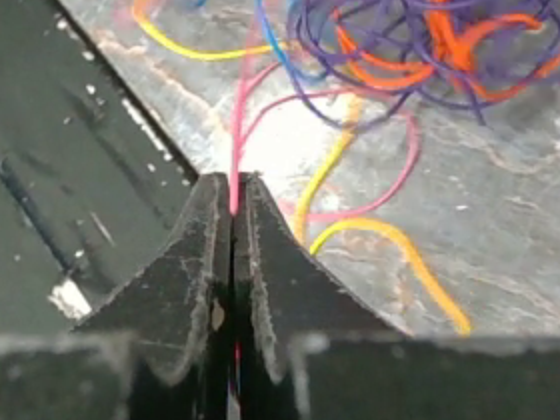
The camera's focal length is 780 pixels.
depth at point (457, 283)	269 mm.
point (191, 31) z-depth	298 mm.
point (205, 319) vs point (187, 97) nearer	Point (205, 319).
